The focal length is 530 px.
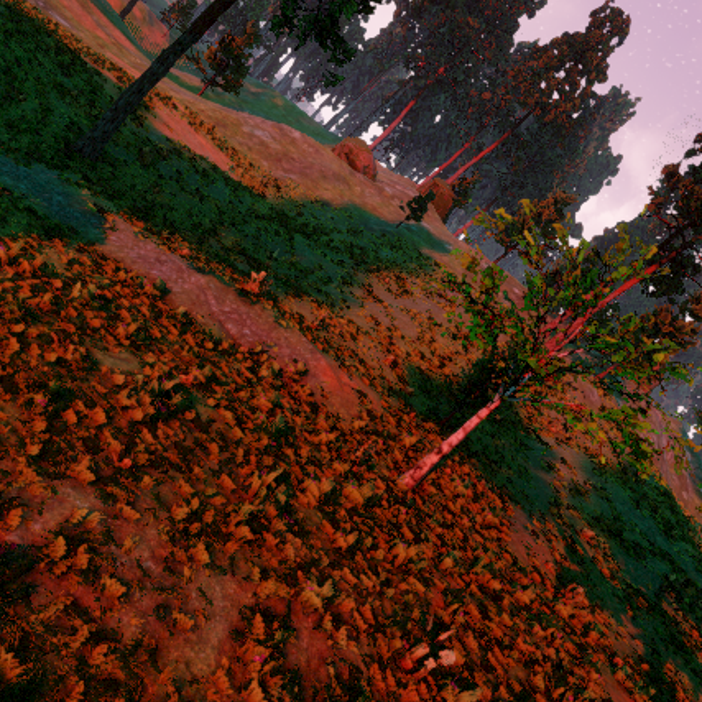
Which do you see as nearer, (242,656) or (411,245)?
(242,656)

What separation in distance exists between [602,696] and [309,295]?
1601cm

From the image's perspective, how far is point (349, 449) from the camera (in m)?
12.4

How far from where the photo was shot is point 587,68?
212 ft

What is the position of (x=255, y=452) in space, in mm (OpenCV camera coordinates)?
(-1592, 1742, 8795)

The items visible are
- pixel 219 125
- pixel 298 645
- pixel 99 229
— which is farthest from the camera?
pixel 219 125

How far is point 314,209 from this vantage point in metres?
37.3

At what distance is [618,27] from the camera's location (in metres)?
63.6

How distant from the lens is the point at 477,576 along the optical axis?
10429mm

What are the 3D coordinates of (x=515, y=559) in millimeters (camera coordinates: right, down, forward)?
(4199, 5341, 12889)

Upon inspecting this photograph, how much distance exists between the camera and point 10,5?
24004 millimetres

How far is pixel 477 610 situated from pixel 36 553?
7.27m

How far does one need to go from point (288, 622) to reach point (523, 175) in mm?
81982

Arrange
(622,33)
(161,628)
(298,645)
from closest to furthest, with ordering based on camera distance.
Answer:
(161,628), (298,645), (622,33)

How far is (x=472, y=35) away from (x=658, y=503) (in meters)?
65.1

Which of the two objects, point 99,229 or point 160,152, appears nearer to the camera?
point 99,229

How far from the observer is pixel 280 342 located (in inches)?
575

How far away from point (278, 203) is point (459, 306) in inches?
537

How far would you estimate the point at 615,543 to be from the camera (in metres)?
17.3

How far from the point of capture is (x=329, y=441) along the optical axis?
11.7 metres

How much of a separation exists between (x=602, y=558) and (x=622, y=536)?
2497 millimetres

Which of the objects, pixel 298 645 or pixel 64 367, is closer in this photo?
pixel 298 645

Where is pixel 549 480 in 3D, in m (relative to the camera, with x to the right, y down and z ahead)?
(7.52, 4.94, 19.29)
